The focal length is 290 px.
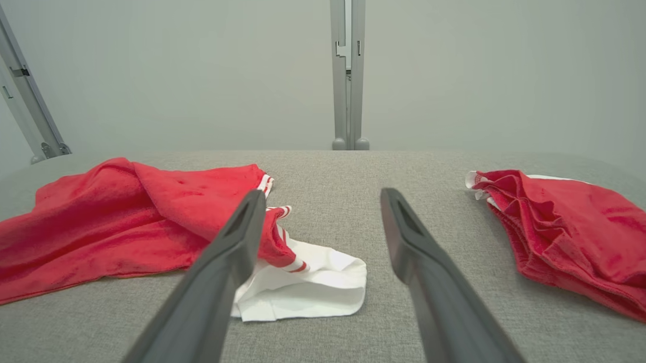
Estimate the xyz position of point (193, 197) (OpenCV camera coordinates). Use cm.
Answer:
(-12.1, 1.5, 26.7)

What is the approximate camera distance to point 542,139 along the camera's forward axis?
78.8 centimetres

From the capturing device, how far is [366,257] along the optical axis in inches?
10.55

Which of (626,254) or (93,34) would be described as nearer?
(626,254)

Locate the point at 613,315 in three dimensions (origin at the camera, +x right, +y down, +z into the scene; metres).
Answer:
(0.217, 0.100, 0.215)

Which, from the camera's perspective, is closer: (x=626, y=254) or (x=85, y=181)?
(x=626, y=254)

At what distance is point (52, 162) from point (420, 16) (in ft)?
2.746

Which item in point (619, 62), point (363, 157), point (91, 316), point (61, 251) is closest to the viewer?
point (91, 316)

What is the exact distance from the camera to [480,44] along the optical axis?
0.691 m

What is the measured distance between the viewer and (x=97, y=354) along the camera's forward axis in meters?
0.203

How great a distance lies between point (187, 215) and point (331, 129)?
2.103ft

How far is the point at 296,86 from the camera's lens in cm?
79.1

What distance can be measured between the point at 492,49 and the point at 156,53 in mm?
883

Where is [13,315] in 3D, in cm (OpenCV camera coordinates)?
(-26.9, 11.7, 23.0)

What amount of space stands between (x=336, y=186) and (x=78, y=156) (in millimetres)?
517

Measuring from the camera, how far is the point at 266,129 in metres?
0.864

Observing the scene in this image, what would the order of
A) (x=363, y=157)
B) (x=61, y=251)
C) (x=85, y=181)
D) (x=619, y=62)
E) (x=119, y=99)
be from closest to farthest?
(x=61, y=251), (x=85, y=181), (x=363, y=157), (x=619, y=62), (x=119, y=99)

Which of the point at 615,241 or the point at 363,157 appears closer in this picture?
the point at 615,241

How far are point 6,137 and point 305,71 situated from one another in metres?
0.873

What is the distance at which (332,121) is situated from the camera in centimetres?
83.4

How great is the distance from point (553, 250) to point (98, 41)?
3.559 ft

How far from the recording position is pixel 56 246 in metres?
0.266

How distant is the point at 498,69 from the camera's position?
0.715 m
